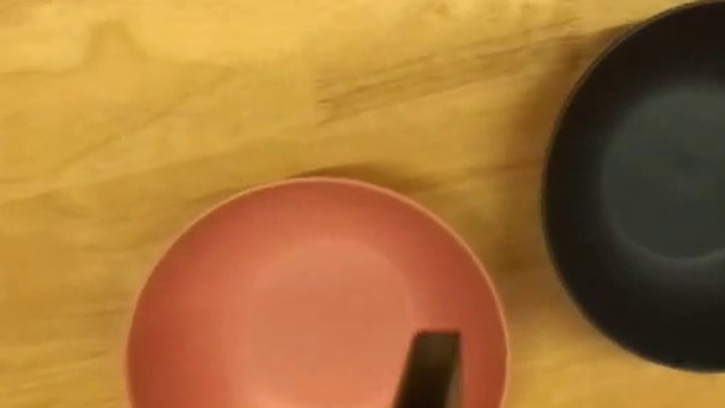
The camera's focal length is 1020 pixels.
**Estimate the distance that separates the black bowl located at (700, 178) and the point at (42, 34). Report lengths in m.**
0.322 m

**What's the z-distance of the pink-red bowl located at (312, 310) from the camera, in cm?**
52.6 cm

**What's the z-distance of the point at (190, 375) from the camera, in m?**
0.523 m

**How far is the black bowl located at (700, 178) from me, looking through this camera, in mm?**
496 mm

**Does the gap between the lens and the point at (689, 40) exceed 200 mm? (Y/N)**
Y

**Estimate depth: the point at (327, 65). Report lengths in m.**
0.505 m

